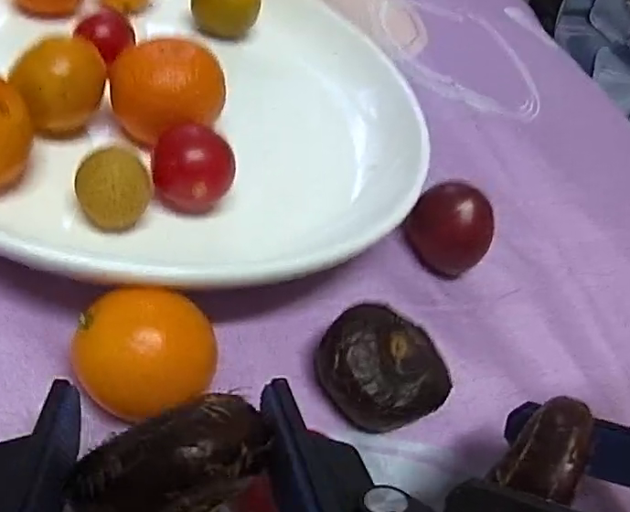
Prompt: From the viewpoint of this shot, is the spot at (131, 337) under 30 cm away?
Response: Yes

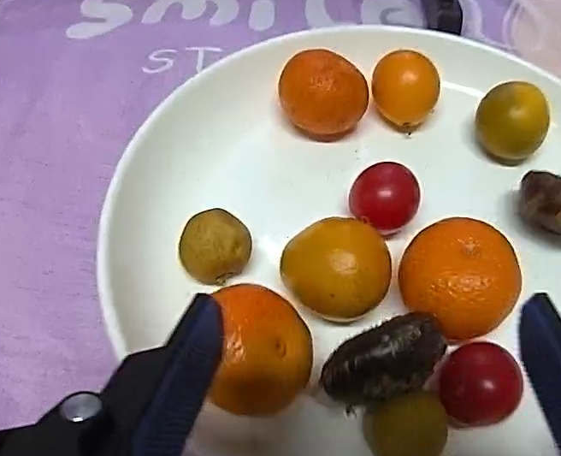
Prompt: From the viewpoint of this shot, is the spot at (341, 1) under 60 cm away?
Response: Yes

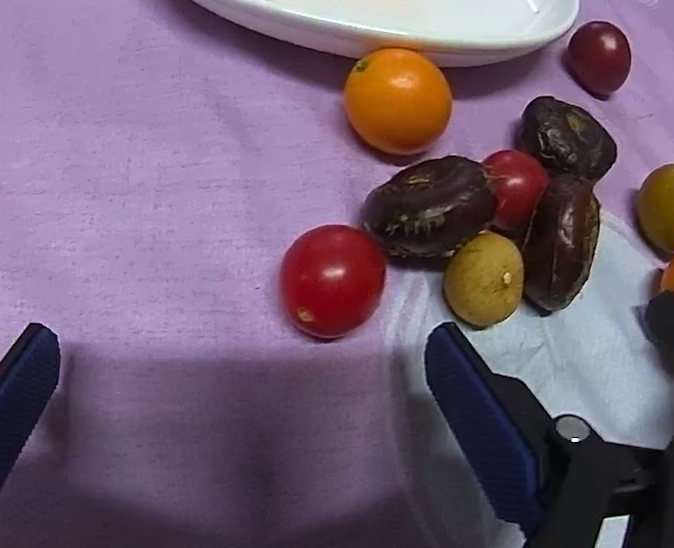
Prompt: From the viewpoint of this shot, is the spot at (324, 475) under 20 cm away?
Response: Yes

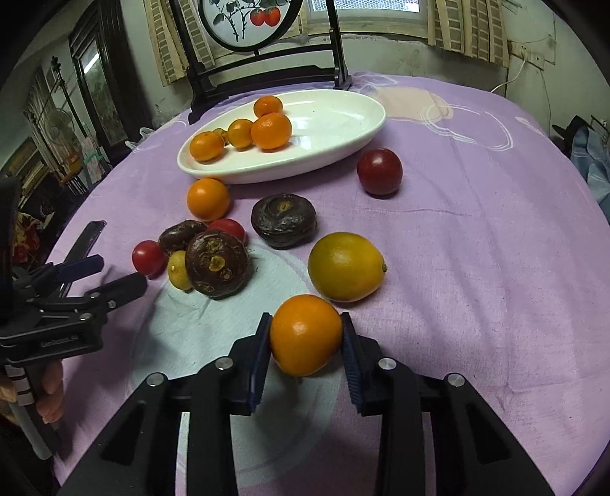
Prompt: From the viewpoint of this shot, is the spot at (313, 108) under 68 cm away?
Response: Yes

